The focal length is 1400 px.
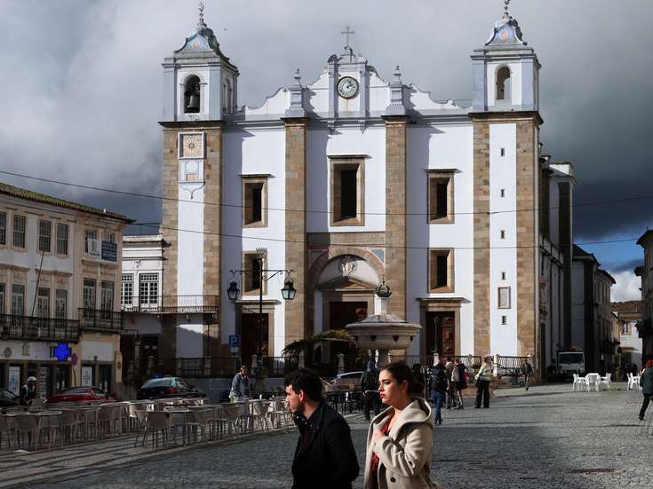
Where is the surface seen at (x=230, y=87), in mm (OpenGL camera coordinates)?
(-4493, 7365, -65537)

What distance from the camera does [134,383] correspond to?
59.1 meters

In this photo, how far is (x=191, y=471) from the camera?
17.9 m

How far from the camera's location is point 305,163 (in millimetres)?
62620

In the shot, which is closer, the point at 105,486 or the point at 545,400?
the point at 105,486

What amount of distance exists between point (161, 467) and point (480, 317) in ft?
140

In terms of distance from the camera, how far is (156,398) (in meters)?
40.0

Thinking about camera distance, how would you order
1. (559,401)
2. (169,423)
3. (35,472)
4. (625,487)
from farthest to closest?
(559,401) > (169,423) > (35,472) > (625,487)

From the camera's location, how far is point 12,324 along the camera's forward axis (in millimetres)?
49717

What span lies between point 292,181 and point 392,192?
4.49 m

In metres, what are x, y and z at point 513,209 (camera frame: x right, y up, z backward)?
(8.05, 1.49, -60.43)

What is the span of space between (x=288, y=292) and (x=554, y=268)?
35.1 meters

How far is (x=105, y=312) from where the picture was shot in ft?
183

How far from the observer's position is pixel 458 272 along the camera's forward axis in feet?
200

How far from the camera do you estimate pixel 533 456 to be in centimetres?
1956

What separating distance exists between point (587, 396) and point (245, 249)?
2138 centimetres

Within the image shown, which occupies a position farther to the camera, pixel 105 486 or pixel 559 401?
pixel 559 401

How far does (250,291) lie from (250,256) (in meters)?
1.61

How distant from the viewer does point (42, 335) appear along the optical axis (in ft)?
169

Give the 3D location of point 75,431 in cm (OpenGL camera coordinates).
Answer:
(-484, -361, -2686)

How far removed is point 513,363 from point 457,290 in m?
4.06

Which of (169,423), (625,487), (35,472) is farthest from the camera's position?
(169,423)

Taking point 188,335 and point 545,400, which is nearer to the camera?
point 545,400
